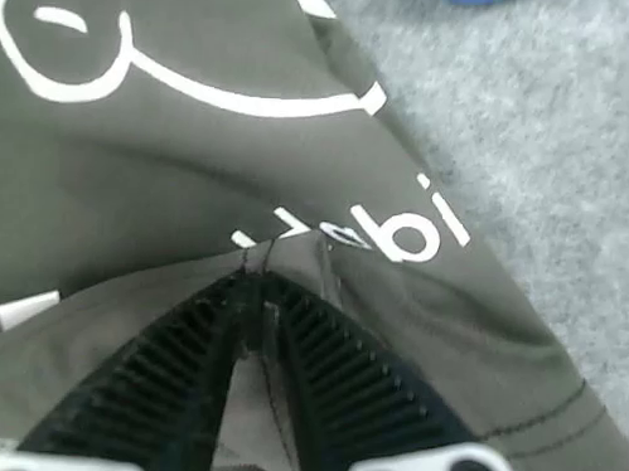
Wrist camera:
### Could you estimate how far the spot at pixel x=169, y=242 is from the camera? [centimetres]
13.8

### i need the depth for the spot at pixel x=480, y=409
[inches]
6.1

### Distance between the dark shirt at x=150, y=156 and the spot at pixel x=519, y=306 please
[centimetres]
9.3

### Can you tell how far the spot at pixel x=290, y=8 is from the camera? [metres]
0.113

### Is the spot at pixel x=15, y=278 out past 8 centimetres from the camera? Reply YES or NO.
YES

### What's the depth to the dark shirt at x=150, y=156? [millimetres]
124

